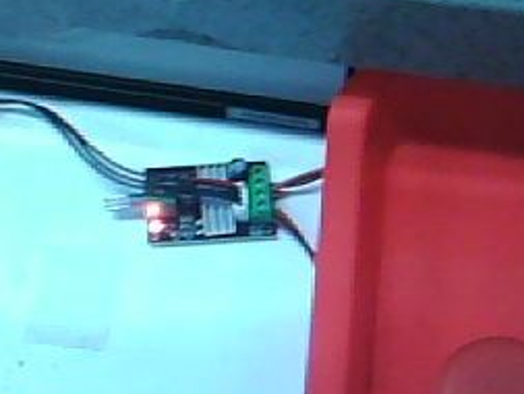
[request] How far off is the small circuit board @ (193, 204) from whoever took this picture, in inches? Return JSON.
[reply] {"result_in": 15.4}
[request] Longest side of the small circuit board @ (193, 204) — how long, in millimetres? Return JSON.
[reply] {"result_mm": 51}
